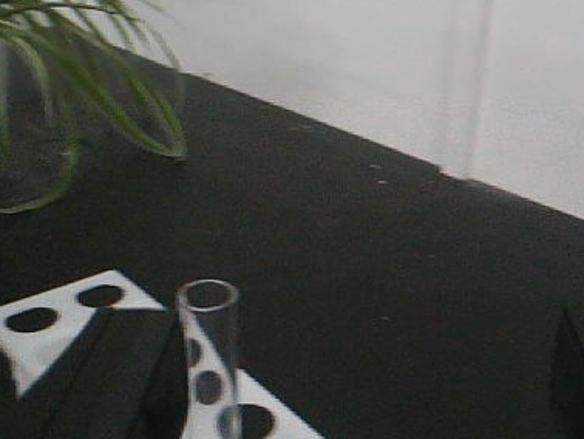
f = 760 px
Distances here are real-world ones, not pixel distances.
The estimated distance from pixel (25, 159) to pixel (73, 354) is 70 cm.
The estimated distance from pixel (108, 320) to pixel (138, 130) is 72 cm.
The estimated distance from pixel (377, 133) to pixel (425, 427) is 47 cm.
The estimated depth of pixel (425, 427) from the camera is 46 cm.
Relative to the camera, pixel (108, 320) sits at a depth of 11 cm.
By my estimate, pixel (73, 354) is 11 cm from the camera.
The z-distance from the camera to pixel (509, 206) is 73 cm.
